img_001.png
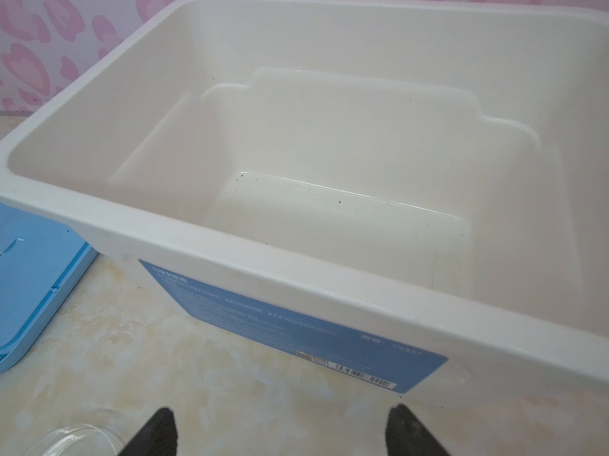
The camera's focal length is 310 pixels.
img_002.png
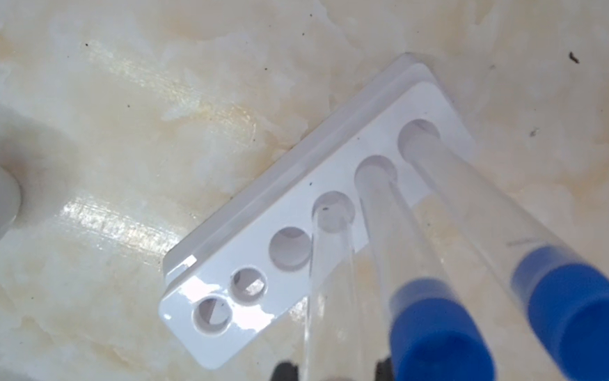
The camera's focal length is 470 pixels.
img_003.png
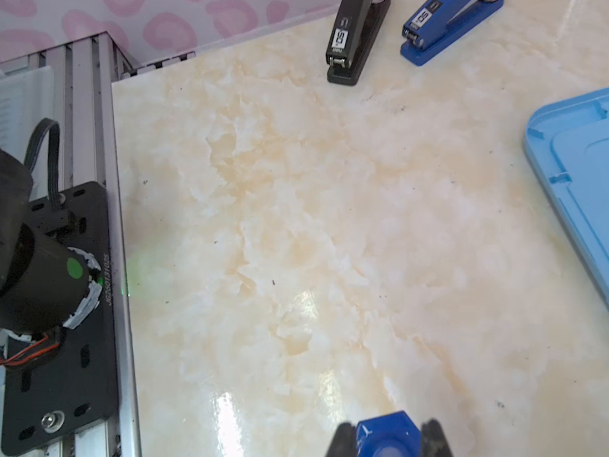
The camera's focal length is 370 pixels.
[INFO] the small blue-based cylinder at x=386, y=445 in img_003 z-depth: 8.6 centimeters
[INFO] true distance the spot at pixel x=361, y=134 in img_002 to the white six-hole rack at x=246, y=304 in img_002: 7.8 centimeters
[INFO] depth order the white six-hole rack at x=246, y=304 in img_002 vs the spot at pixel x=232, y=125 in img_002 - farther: the spot at pixel x=232, y=125 in img_002
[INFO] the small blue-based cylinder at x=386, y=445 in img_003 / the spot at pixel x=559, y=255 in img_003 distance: 25.9 centimeters
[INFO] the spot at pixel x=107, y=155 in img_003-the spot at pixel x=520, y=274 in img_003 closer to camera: the spot at pixel x=520, y=274 in img_003
